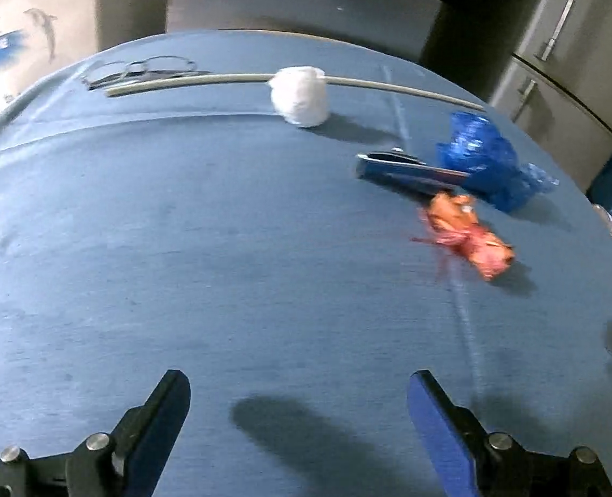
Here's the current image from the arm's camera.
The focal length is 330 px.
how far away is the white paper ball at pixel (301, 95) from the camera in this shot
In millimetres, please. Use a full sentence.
From the viewpoint of this photo, the white paper ball at pixel (301, 95) is 233 millimeters away.
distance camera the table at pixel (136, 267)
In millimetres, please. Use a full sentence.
In camera coordinates, the table at pixel (136, 267) has a depth of 152 millimeters.
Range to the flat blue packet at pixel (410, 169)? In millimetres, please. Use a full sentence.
Seen from the camera, the flat blue packet at pixel (410, 169) lies at a depth of 224 millimeters.
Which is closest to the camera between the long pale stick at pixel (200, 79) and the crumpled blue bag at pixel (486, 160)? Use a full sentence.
In the depth comparison of the long pale stick at pixel (200, 79) and the crumpled blue bag at pixel (486, 160), the closer one is the crumpled blue bag.
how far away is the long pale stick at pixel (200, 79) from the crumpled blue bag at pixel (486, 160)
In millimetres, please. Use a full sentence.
The segment joining the crumpled blue bag at pixel (486, 160) and the long pale stick at pixel (200, 79) has a length of 280 millimeters.
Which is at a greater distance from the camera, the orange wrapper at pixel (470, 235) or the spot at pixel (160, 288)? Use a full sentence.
For the orange wrapper at pixel (470, 235) versus the spot at pixel (160, 288), the deeper object is the orange wrapper at pixel (470, 235).
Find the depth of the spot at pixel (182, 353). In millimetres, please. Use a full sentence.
The z-distance from the camera to the spot at pixel (182, 353) is 130 millimeters.
